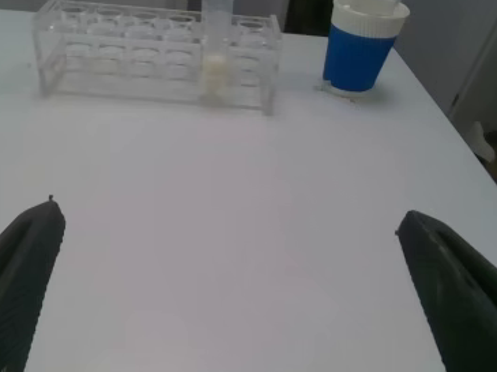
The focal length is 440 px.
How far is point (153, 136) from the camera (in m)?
0.41
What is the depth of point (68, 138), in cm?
39.9
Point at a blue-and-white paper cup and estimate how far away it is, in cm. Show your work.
Location: (368, 18)
Opposite edges: (329, 41), (390, 49)
Span in pixels = sqrt((390 - 329)**2 + (49 - 41)**2) = 62 px
Physical span ~ 6.3 cm
Depth = focal length * physical span / span in pixels = 440 * 6.3 / 62 = 44.7 cm
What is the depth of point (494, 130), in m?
1.79
